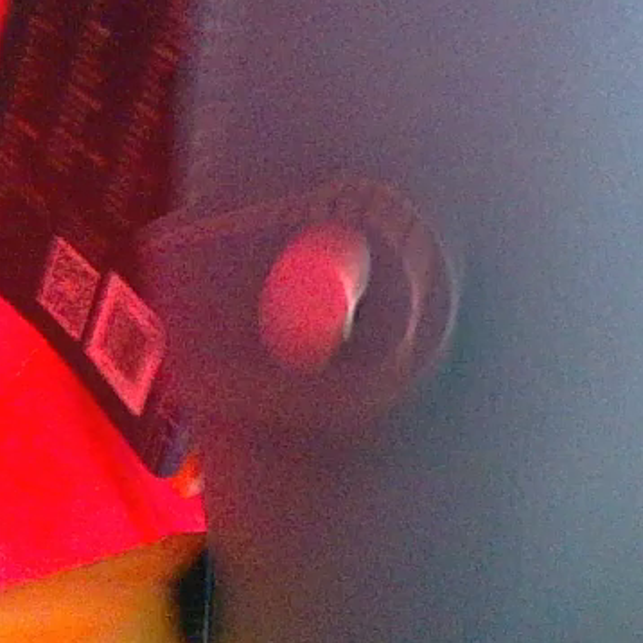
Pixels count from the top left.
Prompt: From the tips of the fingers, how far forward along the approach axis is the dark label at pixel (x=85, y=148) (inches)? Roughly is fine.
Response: Looking down the gripper's axis, the fingertips are behind the dark label at pixel (x=85, y=148) by 5 inches.

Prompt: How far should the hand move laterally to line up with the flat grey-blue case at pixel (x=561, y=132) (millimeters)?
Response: In the left-right direction, the flat grey-blue case at pixel (x=561, y=132) is displaced from the claw by 11 millimeters to the right.

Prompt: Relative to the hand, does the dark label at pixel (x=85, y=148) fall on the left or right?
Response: Relative to the gripper, the dark label at pixel (x=85, y=148) is on the left.

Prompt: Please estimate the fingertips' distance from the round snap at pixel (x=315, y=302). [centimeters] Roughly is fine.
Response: The Euclidean distance from the gripper fingertips to the round snap at pixel (x=315, y=302) is 5 centimeters.

